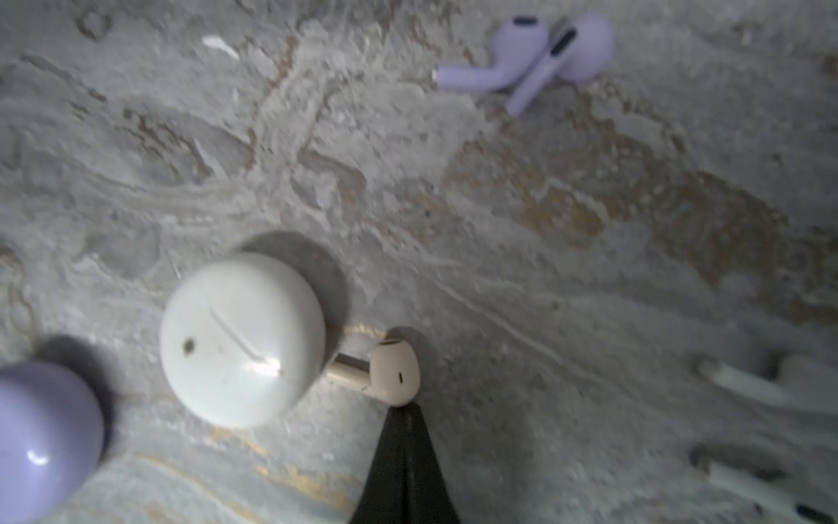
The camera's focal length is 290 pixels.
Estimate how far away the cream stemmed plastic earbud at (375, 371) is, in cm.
9.3
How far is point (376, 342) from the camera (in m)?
0.098
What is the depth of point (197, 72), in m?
0.103
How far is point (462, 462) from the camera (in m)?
0.096
